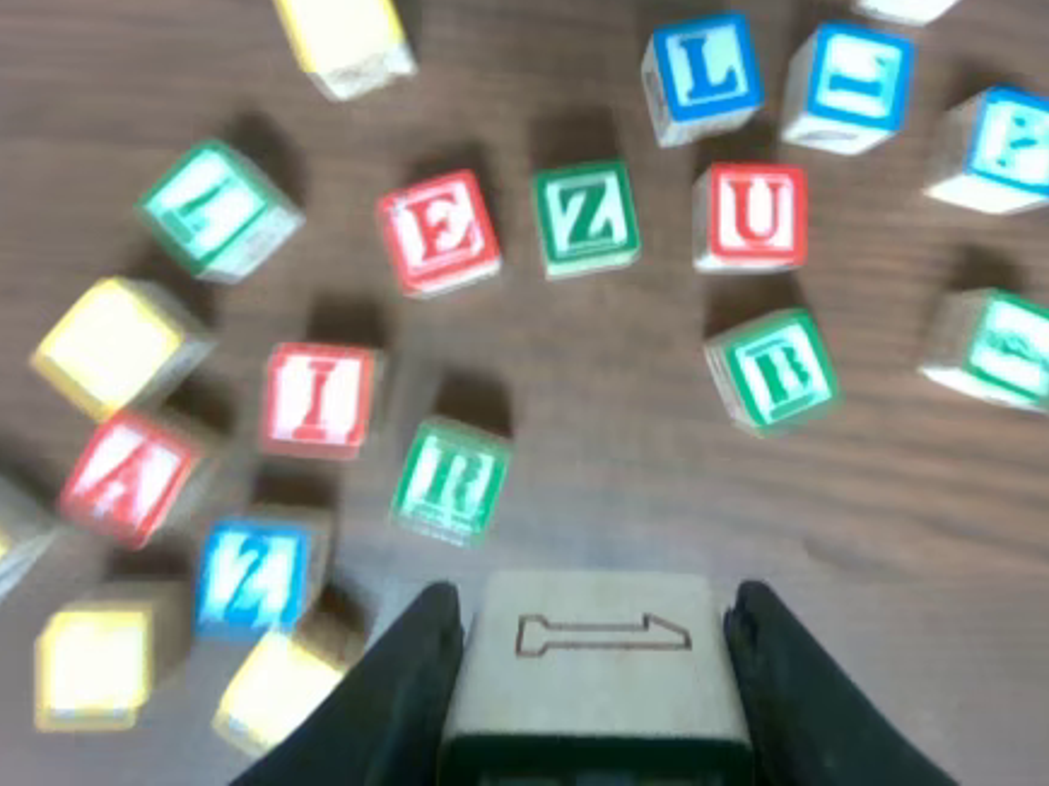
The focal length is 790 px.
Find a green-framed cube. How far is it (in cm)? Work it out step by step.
Pixel: (220, 215)
Opposite edges: (173, 169), (263, 260)
Apparent size = sqrt((263 - 173)**2 + (260 - 169)**2) = 128 px
Actual size ~ 3.8 cm
Depth = focal length * actual size / apparent size = 790 * 3.8 / 128 = 23.5 cm
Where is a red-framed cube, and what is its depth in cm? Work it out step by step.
Pixel: (440, 235)
Opposite edges: (421, 183), (456, 288)
Apparent size = sqrt((456 - 421)**2 + (288 - 183)**2) = 111 px
Actual size ~ 3.4 cm
Depth = focal length * actual size / apparent size = 790 * 3.4 / 111 = 24.2 cm
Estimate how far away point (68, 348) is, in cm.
23.6
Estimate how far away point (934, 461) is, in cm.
28.2
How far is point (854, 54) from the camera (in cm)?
24.8
